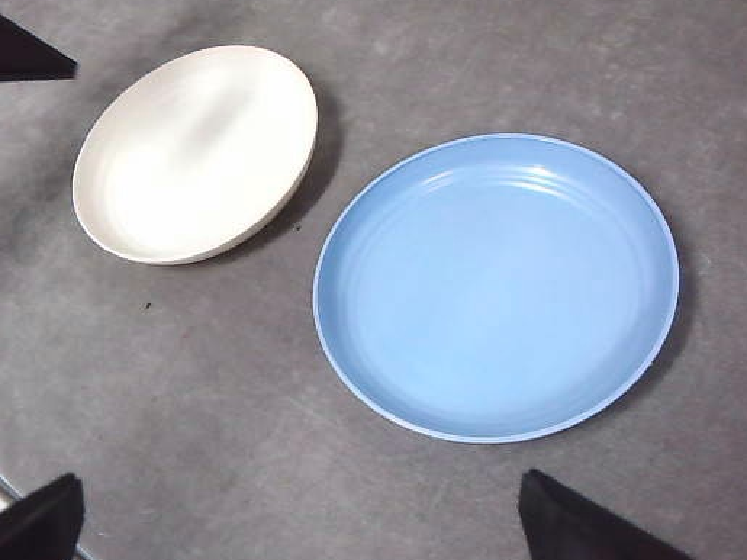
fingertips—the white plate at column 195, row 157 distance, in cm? 43.7 cm in a straight line.
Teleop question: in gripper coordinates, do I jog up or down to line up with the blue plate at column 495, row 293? Go down.
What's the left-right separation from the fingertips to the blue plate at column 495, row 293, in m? 0.115 m to the right.
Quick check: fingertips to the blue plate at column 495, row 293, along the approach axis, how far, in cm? Something like 26.8 cm.
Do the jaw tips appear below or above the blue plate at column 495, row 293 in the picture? The jaw tips appear below the blue plate at column 495, row 293 in the picture.
